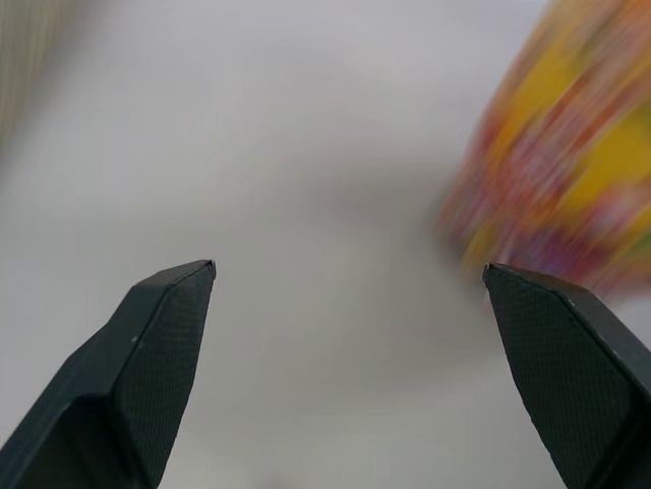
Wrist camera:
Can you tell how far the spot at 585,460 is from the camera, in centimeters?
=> Approximately 6.5 centimeters
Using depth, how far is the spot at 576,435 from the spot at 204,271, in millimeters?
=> Approximately 79 millimeters
